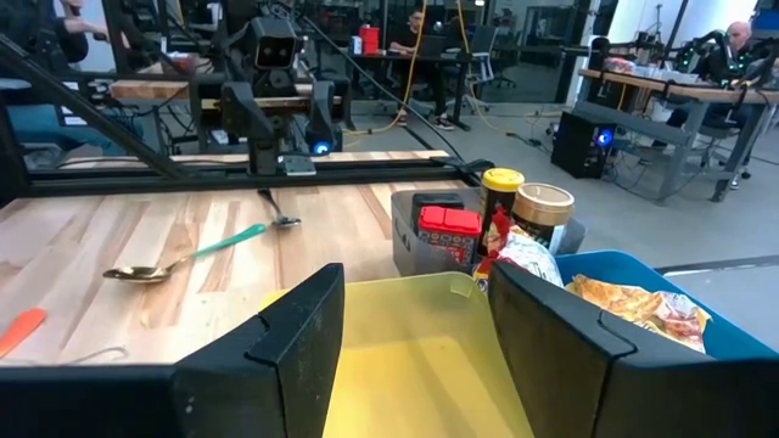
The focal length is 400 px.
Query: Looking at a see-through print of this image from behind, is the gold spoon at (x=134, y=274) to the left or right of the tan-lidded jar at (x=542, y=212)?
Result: Right.
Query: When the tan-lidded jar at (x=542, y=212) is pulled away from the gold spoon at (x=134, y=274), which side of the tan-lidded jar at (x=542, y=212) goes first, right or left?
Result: Right.
